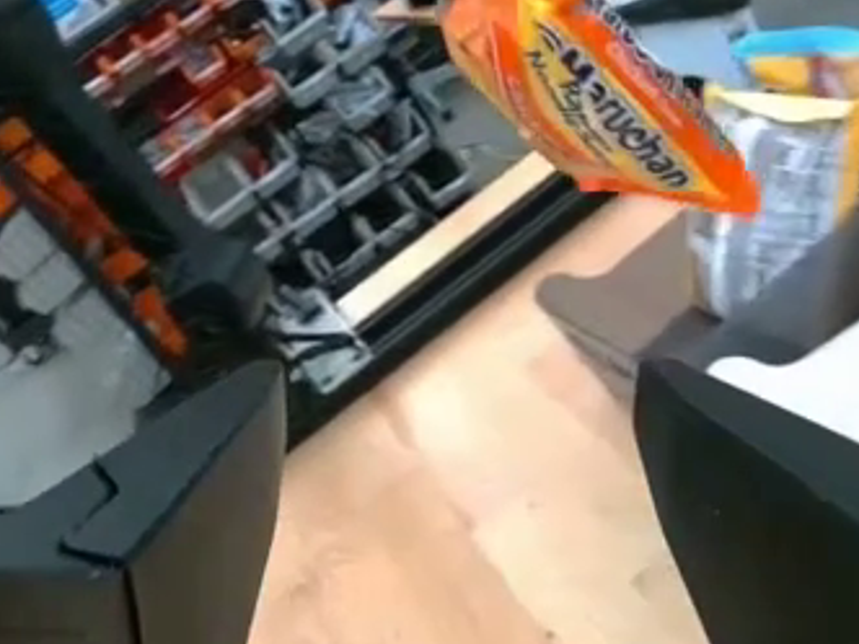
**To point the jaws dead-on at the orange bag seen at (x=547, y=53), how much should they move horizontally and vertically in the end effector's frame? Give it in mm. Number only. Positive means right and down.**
[56, -12]

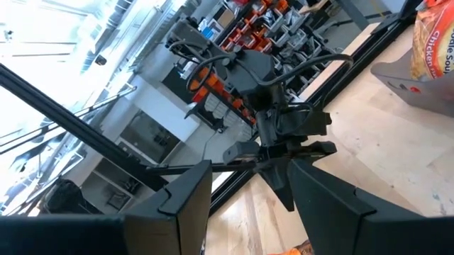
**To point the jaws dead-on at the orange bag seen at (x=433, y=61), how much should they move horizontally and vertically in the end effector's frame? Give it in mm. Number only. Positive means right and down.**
[265, -34]

